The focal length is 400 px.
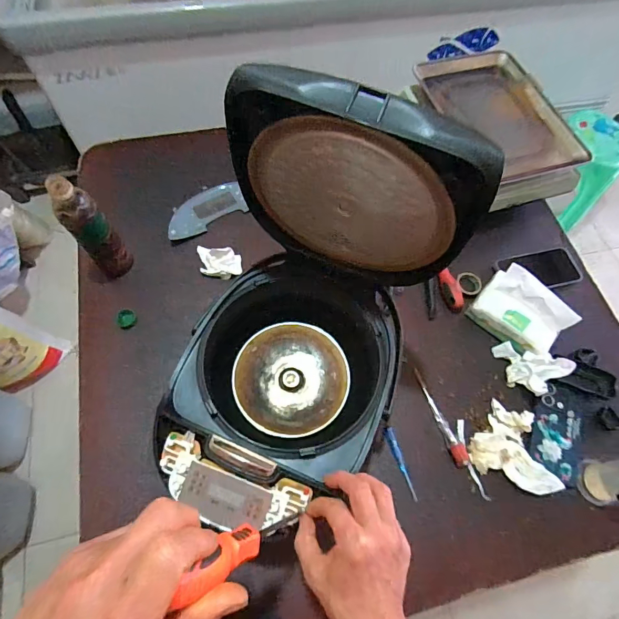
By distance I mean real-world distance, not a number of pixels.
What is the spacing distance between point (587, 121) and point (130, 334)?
169.4 cm

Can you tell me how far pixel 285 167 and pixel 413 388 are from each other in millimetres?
426

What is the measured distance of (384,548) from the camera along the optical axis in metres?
0.370

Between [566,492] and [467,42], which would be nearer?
[566,492]

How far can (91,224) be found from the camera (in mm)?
620

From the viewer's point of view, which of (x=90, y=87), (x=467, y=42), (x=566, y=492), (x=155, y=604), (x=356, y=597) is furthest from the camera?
(x=467, y=42)

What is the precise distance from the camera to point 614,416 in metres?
0.669

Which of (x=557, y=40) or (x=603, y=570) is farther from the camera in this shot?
(x=557, y=40)

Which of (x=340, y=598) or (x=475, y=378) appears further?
(x=475, y=378)

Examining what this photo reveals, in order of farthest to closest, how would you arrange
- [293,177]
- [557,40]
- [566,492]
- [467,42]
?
[557,40]
[467,42]
[566,492]
[293,177]

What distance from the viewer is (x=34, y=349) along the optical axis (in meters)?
1.289

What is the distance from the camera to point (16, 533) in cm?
113.6

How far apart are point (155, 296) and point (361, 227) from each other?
0.453 meters

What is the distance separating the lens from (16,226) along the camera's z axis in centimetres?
149.9

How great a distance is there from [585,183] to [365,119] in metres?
1.550

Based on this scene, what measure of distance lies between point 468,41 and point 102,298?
136.3 cm

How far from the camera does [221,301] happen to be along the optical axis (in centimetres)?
55.6

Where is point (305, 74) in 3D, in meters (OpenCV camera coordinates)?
(-0.004, -0.204, 0.349)

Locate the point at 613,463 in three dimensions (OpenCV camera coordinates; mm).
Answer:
(482, 244, 636)

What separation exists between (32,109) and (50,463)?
1.335 metres

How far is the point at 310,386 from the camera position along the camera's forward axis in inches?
24.48

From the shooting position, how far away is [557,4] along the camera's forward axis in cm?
166.0

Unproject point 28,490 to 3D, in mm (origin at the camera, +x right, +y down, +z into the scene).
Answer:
(-826, 533, 1181)
